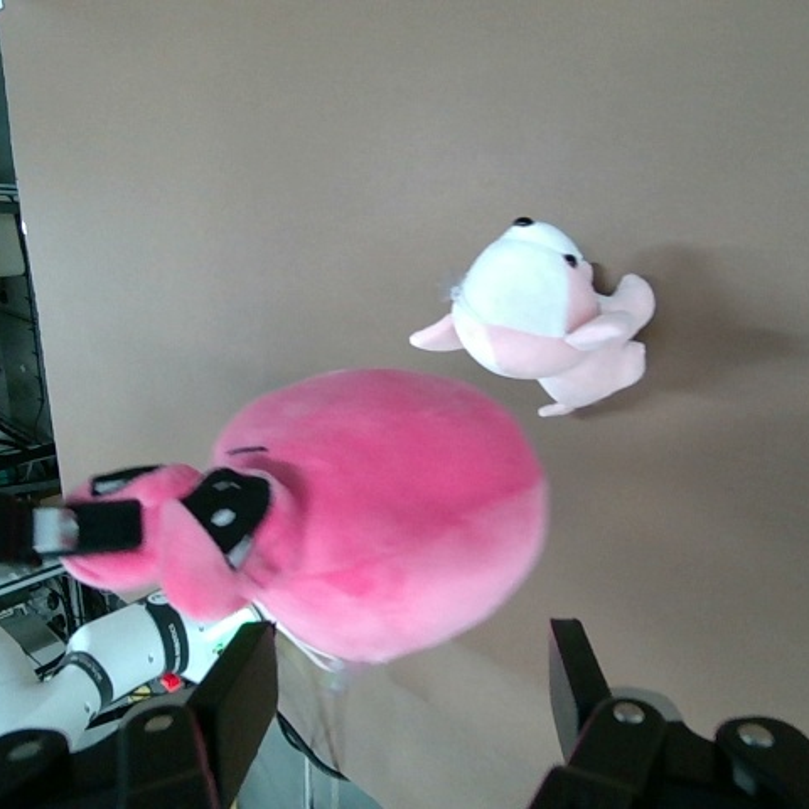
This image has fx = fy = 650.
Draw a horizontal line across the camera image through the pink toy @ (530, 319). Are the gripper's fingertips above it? no
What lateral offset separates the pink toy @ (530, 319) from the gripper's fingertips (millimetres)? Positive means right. +65
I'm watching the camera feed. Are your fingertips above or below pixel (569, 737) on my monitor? above
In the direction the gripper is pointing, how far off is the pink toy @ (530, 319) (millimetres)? 290
